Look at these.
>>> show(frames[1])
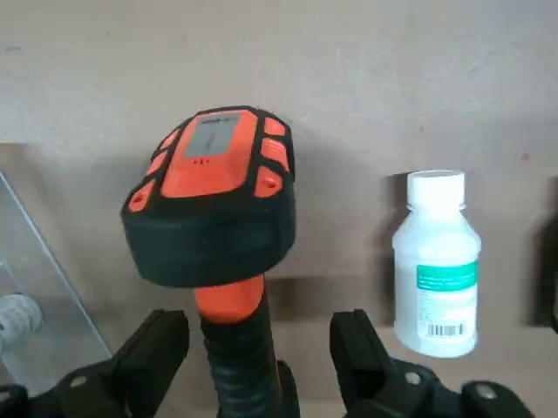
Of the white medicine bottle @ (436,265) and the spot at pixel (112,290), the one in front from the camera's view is the white medicine bottle @ (436,265).
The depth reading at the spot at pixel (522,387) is 23.8cm.
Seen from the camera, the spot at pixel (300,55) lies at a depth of 19.0cm.
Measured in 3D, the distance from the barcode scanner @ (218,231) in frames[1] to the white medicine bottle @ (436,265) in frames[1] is 12.0cm.
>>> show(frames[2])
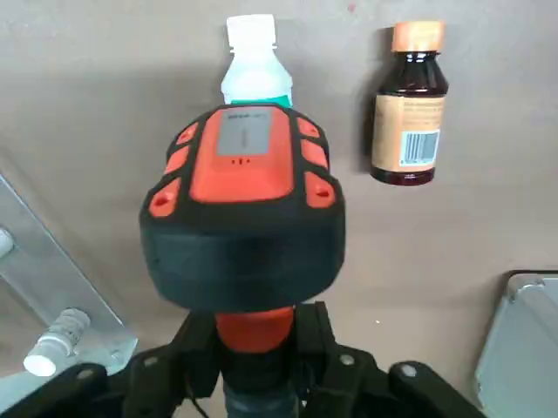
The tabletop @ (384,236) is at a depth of 29.5cm.
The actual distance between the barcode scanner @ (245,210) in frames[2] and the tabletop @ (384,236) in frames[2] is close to 23.8cm.
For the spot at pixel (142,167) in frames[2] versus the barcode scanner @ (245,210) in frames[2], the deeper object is the spot at pixel (142,167) in frames[2].
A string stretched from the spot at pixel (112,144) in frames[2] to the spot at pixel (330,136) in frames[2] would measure 16.9cm.
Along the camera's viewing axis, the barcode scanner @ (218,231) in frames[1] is 11.3cm out.
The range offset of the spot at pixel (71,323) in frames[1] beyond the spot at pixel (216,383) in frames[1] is 7.2cm.
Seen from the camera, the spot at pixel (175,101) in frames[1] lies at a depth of 19.6cm.
